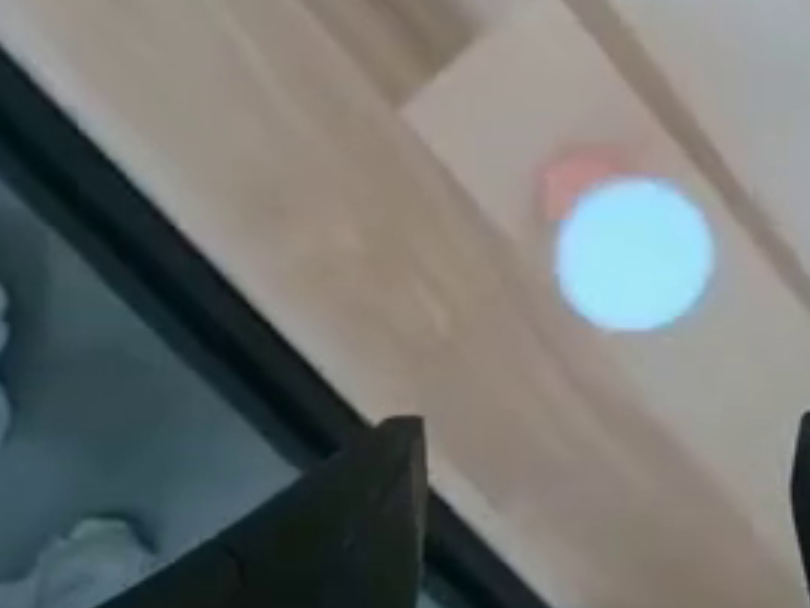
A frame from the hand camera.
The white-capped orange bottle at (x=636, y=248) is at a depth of 16 centimetres.
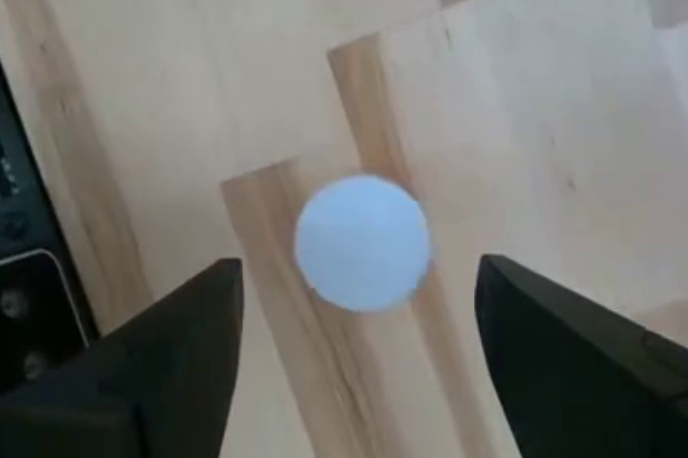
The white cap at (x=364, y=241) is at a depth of 11 centimetres.
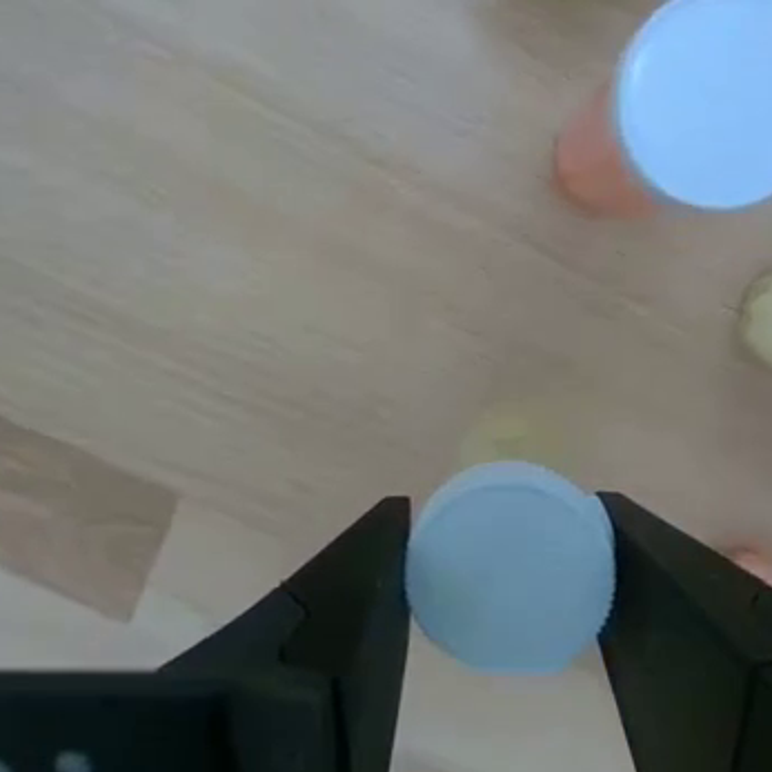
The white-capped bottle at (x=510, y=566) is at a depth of 9 centimetres.
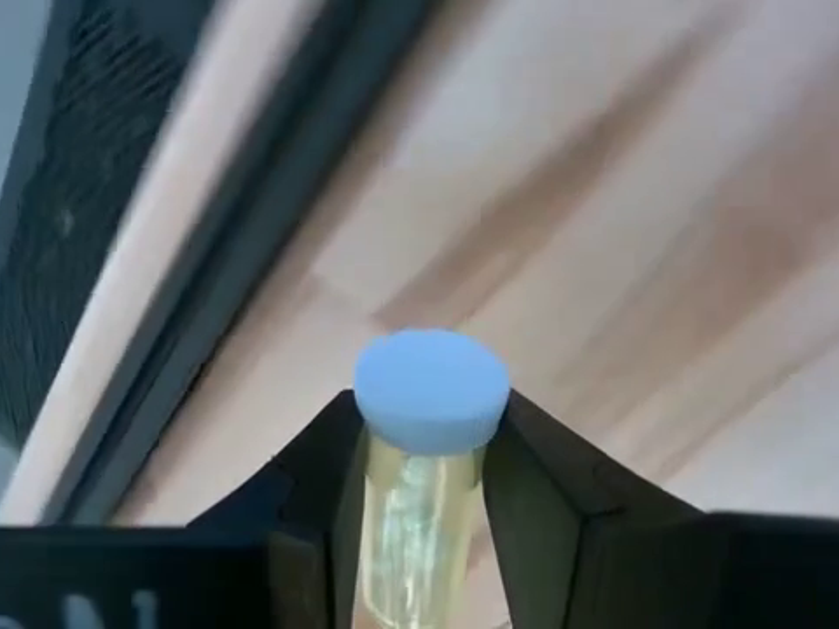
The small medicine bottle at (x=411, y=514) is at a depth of 10 centimetres.
